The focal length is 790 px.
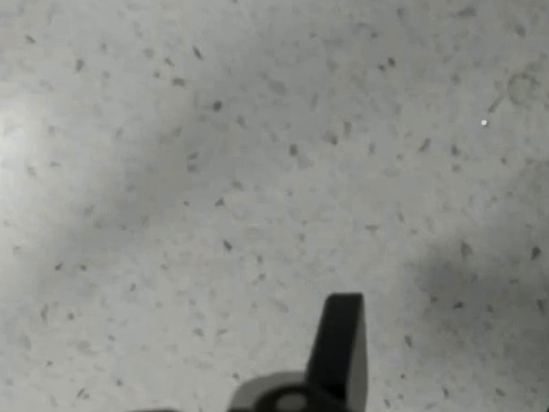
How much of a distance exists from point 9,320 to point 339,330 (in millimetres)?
116

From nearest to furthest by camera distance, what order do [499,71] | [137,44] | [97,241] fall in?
[499,71], [137,44], [97,241]

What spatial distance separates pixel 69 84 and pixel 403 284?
0.09 metres

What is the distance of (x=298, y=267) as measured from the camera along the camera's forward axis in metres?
0.19

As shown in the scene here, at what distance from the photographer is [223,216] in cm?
19.5

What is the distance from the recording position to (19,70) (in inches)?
7.81

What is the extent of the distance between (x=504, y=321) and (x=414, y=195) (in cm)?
3.8

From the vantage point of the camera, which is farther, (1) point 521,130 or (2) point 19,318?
(2) point 19,318

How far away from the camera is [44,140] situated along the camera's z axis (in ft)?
0.67

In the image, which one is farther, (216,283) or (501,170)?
(216,283)

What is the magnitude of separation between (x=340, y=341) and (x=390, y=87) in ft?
0.20

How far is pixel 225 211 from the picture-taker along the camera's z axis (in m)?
0.20

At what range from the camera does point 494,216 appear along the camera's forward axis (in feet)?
0.57

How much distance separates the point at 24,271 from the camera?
219 mm

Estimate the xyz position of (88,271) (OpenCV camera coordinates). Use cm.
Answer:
(-4.6, 1.7, 21.3)

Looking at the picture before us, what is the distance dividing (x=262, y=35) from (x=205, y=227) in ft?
0.16

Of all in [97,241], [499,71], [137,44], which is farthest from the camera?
[97,241]

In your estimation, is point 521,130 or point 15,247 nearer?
point 521,130

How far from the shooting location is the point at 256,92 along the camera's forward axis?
7.16 inches

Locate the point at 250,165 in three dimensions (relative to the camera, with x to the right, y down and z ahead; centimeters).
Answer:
(-0.5, -0.9, 18.9)

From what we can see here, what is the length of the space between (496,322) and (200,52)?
92 millimetres

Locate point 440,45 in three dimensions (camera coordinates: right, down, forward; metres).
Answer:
(0.035, -0.034, 0.165)

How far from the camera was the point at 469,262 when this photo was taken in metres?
0.18
